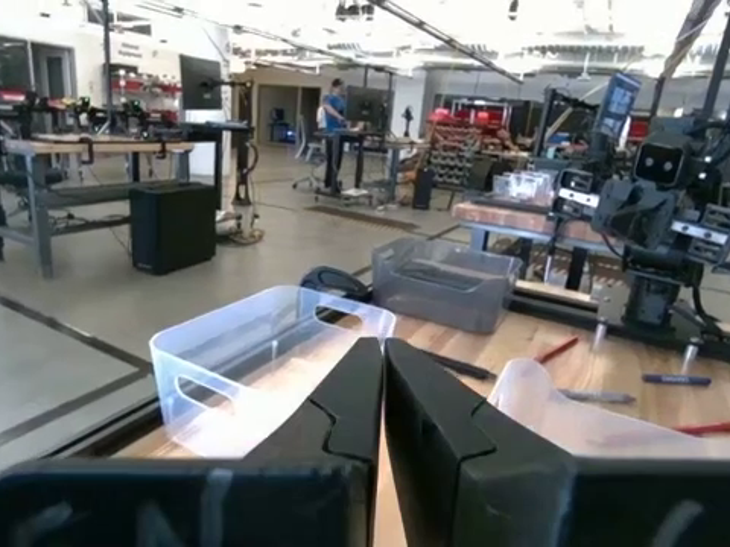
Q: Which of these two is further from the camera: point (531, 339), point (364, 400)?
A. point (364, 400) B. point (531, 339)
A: B
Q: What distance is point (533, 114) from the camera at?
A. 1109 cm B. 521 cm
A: B
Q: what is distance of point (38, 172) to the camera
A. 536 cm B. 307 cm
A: B
